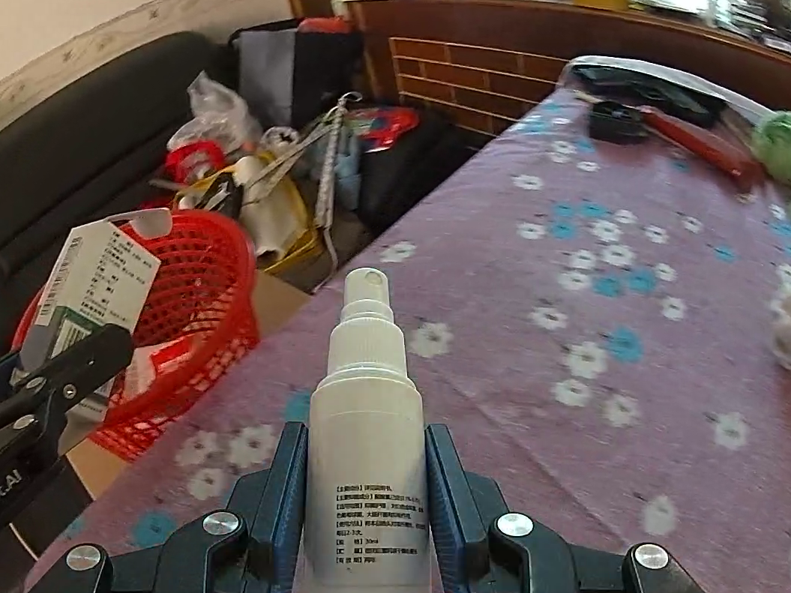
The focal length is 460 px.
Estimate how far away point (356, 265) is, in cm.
32.6
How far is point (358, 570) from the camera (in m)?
0.090
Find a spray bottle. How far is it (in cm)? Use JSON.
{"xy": [367, 459], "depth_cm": 10.2}
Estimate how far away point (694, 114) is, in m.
0.379
